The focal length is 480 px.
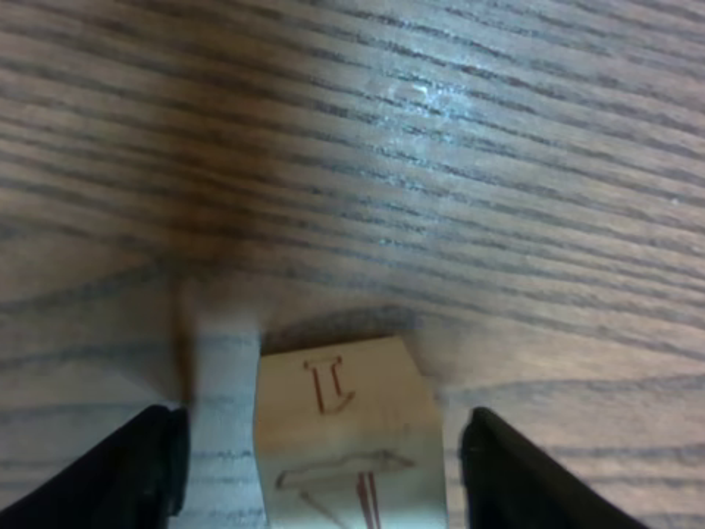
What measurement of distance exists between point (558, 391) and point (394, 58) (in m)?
0.083

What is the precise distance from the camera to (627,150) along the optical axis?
0.331 ft

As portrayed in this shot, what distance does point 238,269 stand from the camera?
0.097m

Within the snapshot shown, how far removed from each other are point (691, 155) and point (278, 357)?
0.308 ft

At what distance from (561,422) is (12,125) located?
13.5cm

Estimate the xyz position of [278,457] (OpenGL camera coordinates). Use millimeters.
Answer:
(-12, -31, -76)

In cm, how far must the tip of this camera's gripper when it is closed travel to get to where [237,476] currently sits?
2.9

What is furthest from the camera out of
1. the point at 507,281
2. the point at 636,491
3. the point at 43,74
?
the point at 636,491

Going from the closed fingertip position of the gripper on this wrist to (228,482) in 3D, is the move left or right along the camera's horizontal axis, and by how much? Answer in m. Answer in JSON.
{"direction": "left", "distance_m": 0.020}

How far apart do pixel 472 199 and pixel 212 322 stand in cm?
6.0

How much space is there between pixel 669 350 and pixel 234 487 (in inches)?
4.19

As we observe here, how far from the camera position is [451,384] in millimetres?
111

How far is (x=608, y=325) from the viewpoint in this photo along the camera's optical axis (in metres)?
0.112

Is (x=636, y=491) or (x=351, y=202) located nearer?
(x=351, y=202)

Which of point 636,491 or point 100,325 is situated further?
point 636,491

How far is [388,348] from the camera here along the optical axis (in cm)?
9.9

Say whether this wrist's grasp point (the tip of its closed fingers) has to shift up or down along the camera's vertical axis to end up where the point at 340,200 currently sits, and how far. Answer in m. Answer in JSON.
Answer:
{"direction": "up", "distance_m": 0.047}

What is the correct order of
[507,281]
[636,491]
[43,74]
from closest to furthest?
[43,74] → [507,281] → [636,491]

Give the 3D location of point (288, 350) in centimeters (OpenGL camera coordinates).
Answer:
(-1.4, -1.9, -10.4)

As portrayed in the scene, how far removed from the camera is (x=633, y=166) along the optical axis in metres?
0.102

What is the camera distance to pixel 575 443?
0.120 m

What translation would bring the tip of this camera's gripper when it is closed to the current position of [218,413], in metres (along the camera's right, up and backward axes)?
(-0.021, 0.000, -0.011)

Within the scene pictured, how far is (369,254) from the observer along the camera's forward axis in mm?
100

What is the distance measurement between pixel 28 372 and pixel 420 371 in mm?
86

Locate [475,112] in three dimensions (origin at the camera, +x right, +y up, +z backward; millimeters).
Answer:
(24, 29, -95)

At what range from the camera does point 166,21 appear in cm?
8.3
